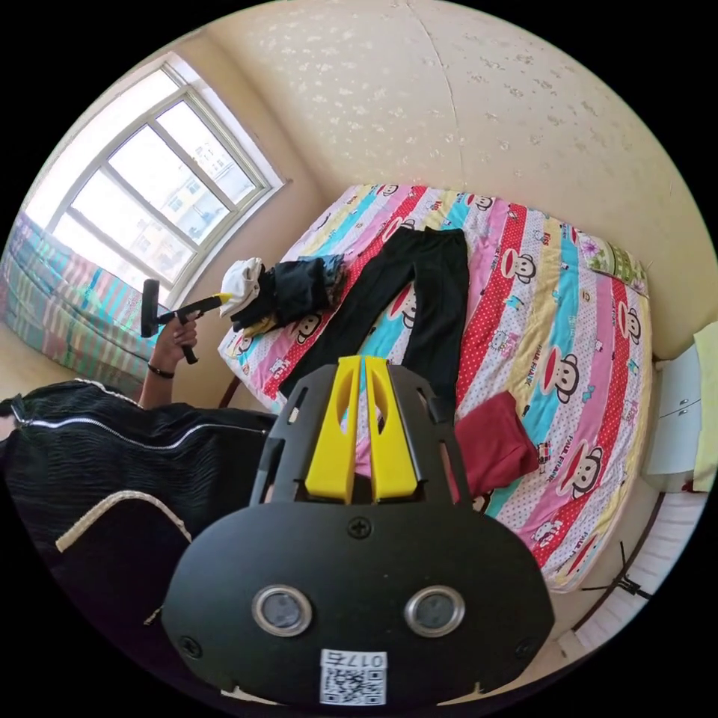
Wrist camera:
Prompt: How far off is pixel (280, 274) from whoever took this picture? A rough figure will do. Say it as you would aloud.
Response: thirty-five inches

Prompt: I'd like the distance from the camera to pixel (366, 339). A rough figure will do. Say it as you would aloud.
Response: thirty-one inches

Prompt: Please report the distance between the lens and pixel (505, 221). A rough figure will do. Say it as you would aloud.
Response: twenty-nine inches

